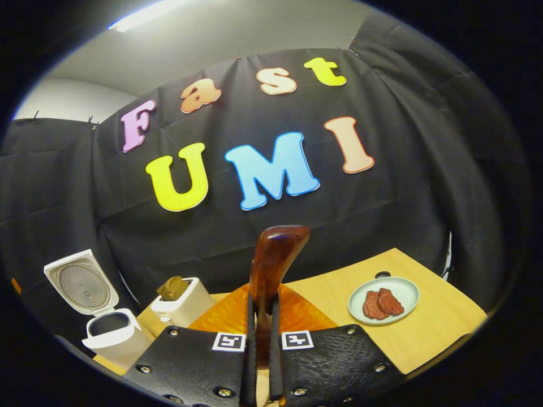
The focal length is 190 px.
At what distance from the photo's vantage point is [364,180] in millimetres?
724

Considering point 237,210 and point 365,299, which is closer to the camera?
point 365,299

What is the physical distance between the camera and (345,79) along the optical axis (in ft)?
2.303

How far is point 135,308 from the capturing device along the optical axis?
78.4 cm

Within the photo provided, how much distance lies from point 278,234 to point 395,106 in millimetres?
1007

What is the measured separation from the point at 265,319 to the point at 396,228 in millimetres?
851

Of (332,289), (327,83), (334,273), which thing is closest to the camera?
(332,289)

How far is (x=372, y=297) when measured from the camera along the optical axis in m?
0.387

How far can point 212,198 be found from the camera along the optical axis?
0.796m

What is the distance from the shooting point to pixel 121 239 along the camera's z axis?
2.558 ft

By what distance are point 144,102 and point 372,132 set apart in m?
1.310

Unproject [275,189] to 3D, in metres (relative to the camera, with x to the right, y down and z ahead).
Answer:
(0.018, -0.067, 0.776)

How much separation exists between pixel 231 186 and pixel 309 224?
0.385m

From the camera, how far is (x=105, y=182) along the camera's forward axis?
766 mm

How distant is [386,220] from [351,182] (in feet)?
0.866

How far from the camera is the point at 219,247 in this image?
0.806 meters

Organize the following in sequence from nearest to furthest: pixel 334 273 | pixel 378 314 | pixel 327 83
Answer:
pixel 378 314 < pixel 334 273 < pixel 327 83

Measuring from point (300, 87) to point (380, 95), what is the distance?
429 millimetres

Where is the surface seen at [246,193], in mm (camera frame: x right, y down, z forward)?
(-106, -51, 785)

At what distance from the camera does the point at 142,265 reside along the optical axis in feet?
2.596

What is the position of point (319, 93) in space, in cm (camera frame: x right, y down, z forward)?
(24.9, -61.7, 72.9)

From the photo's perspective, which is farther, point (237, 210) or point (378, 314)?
point (237, 210)
